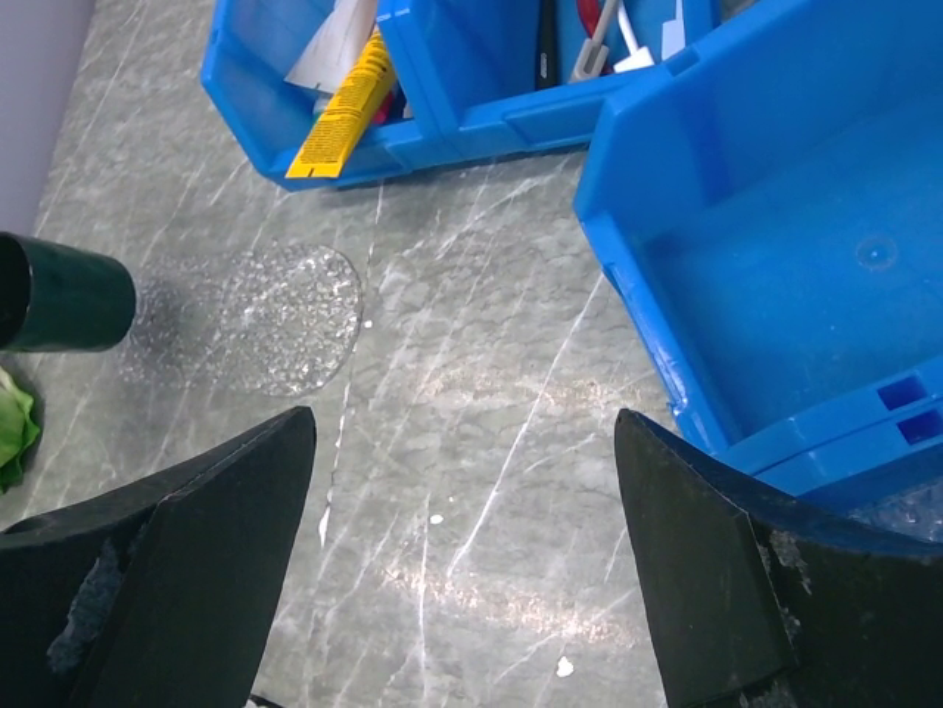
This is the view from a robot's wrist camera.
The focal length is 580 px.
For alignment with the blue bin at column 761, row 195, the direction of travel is right.
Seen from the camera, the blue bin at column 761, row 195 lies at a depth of 11.9 inches.
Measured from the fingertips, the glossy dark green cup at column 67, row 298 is 16.3 inches away.
